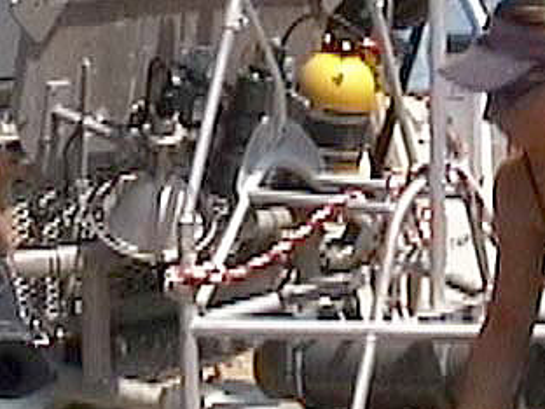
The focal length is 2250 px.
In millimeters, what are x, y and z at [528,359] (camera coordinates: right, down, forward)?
(483, 292, 4235)

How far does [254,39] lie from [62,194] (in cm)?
58

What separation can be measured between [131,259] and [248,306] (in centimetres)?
30

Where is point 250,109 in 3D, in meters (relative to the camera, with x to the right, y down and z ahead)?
(-0.05, -0.22, 5.13)

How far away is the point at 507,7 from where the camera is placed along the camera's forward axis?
3.58 meters

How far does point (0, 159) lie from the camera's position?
187 inches

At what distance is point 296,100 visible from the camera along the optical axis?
5.26m

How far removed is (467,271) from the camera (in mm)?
5311

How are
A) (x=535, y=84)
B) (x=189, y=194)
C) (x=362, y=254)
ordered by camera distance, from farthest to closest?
1. (x=362, y=254)
2. (x=189, y=194)
3. (x=535, y=84)

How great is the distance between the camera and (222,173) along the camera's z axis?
5.11 meters

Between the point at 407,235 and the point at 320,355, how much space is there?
409mm

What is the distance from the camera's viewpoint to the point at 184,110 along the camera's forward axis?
16.2 ft

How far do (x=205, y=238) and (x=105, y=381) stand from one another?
0.39 m

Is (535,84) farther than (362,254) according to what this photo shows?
No

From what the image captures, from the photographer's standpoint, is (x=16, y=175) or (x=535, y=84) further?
(x=16, y=175)

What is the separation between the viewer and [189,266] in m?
4.41

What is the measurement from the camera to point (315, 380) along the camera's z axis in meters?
4.70

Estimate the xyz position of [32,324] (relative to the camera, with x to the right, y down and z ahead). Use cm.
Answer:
(-54, 27, 502)

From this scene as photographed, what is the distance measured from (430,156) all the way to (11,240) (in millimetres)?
898

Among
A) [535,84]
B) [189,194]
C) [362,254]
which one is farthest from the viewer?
[362,254]

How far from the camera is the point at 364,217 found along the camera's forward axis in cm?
511

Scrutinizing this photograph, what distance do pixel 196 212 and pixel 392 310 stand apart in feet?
1.77
